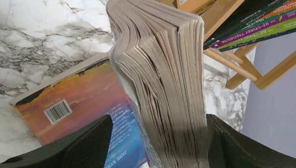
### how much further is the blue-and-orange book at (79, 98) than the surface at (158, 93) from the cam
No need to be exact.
21 cm

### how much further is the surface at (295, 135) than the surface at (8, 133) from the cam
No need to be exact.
37 cm

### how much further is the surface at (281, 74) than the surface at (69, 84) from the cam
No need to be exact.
23 cm

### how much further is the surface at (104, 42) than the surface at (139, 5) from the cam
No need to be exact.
25 cm

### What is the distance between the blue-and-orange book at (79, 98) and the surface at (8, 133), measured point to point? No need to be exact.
10 cm

